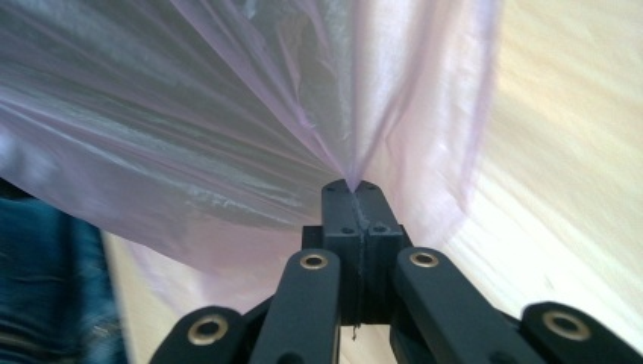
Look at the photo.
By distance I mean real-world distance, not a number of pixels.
Checking: how far is the point at <545, 97> from the point at <109, 246>? Answer: 34.0 cm
Checking: how far is the point at <476, 49> from the point at <146, 304>? Answer: 31.8 cm
Checking: how far is the point at <167, 329> from the point at <486, 208>? Answer: 20.8 cm
